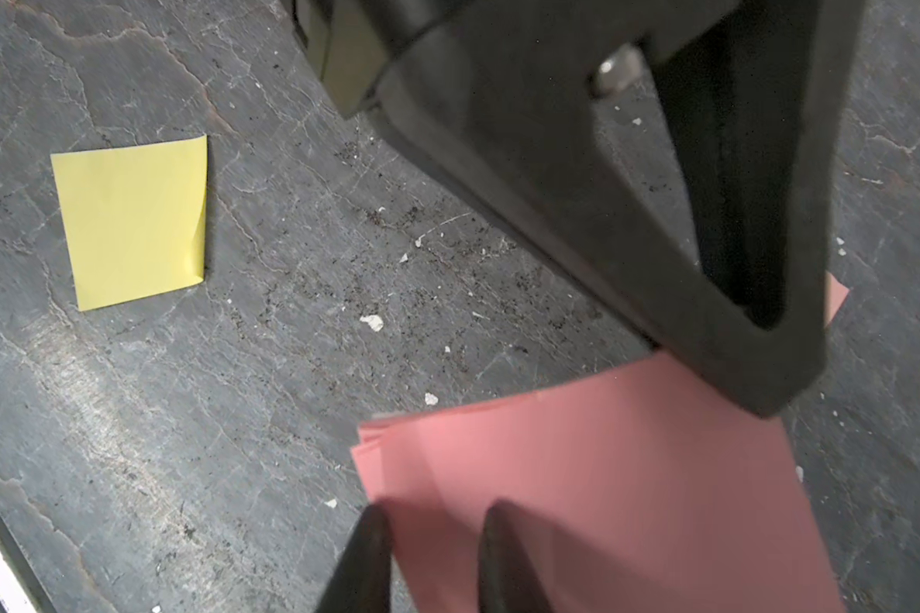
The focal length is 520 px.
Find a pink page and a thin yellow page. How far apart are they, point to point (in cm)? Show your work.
Pink page: pixel (668, 532), depth ≈ 8.9 cm
Thin yellow page: pixel (131, 194), depth ≈ 27.7 cm
Difference in the image plane ≈ 21.5 cm
Depth difference = 27.7 - 8.9 = 18.8 cm
Total distance = √(difference in the image plane² + depth difference²) = √(21.5² + 18.8²) = 28.6 cm
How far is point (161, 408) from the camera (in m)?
0.267
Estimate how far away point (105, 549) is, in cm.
25.2
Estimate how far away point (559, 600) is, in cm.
8.6
